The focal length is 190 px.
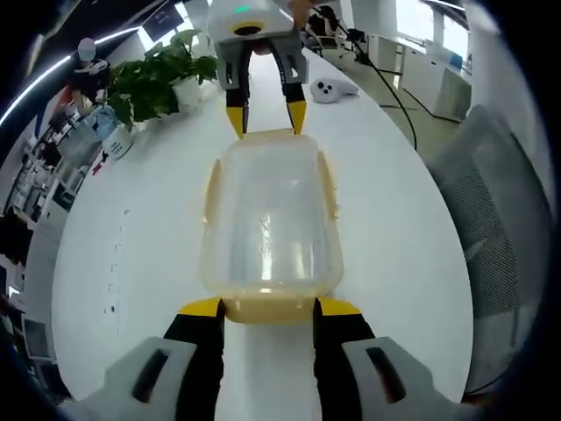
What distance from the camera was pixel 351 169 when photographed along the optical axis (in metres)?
0.261

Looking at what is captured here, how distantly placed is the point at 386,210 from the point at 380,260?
0.229ft

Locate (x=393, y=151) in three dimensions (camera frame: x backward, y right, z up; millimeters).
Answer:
(-268, 208, 108)

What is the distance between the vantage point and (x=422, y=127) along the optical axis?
135.9 centimetres

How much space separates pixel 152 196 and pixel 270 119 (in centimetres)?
29.2

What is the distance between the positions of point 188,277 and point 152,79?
0.467 metres

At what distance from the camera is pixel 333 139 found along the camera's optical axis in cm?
30.1

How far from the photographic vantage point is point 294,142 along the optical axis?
0.221 meters

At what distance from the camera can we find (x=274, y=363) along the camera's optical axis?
15.2cm

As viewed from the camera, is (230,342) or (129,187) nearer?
(230,342)

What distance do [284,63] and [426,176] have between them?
27.7 centimetres

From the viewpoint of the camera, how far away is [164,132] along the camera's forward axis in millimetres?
447

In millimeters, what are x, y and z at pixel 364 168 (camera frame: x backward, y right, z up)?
(-259, 137, 67)

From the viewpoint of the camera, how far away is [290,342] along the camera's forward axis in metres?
0.163

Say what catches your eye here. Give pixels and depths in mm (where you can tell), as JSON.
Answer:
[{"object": "clear plastic container", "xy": [270, 214]}, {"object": "grey mesh chair", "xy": [491, 228]}, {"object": "white table", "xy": [394, 194], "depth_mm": 229}, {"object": "potted plant", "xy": [158, 83], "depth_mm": 319}, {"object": "water bottle", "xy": [112, 132]}]

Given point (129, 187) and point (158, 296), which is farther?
point (129, 187)

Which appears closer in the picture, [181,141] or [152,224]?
[152,224]

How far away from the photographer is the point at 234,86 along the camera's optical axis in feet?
0.560
